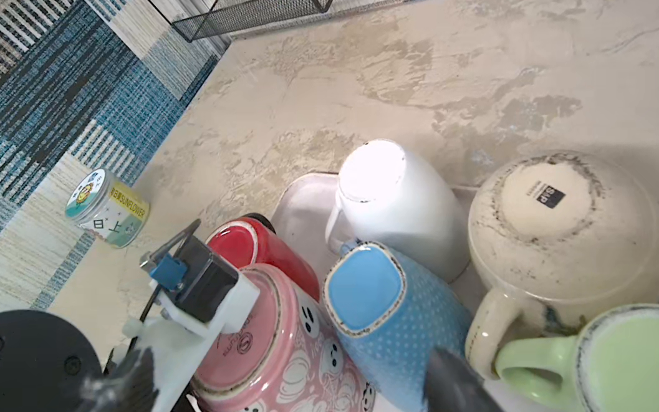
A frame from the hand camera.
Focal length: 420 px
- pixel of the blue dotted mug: 383,320
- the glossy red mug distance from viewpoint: 34.5 centimetres.
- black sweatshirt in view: 0.
